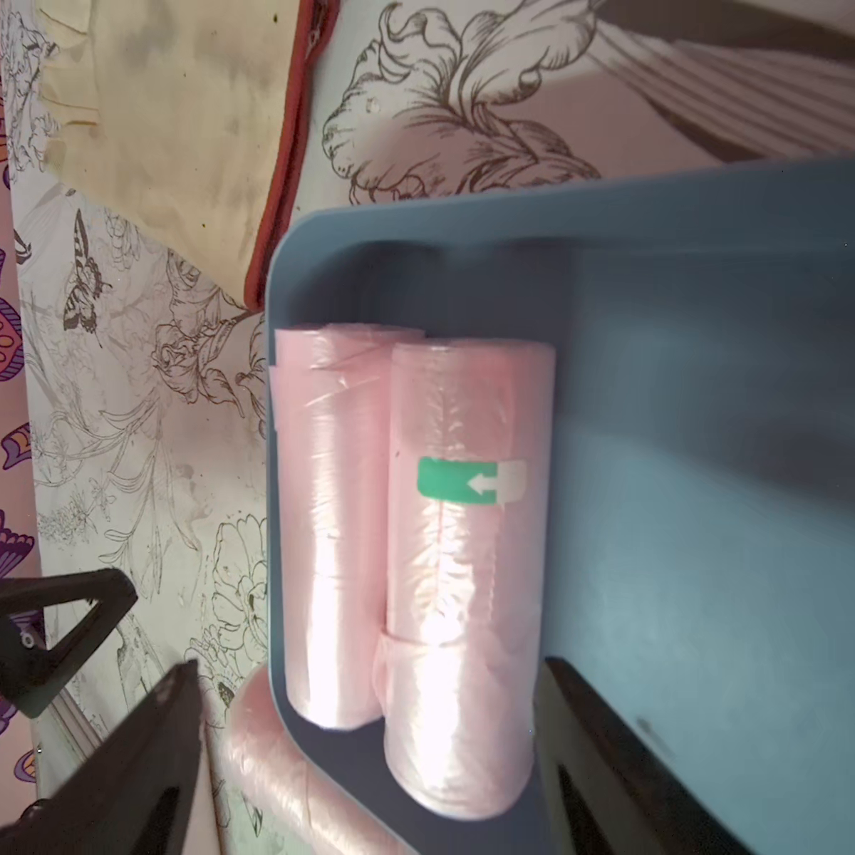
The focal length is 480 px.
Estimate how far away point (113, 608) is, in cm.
20.3
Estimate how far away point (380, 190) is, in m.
0.18
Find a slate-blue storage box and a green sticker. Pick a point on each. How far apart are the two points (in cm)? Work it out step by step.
Slate-blue storage box: at (805, 443), depth ≈ 11.2 cm
Green sticker: at (454, 481), depth ≈ 12.1 cm
Offset in the image plane ≈ 8.1 cm
Depth offset = 12.1 - 11.2 = 0.9 cm
Total distance = √(offset in the image plane² + depth offset²) = √(8.1² + 0.9²) = 8.1 cm
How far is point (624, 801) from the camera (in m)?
0.06
